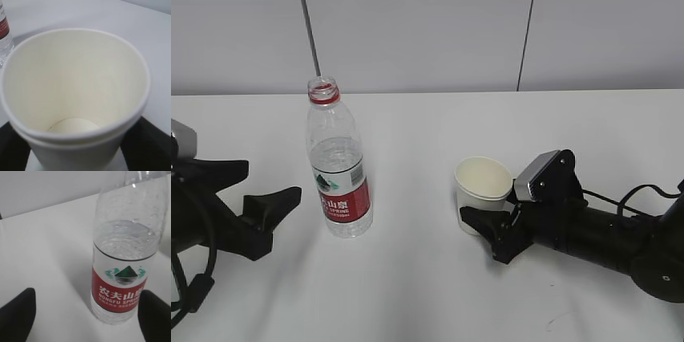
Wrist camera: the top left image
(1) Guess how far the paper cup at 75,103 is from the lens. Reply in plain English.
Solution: The paper cup at 75,103 lies at roughly 14.4 centimetres from the camera.
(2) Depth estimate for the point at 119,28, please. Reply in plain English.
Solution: The point at 119,28 is at a depth of 32.7 centimetres.
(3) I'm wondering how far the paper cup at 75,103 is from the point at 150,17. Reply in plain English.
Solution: Taking depth into account, the point at 150,17 and the paper cup at 75,103 are 30.5 centimetres apart.
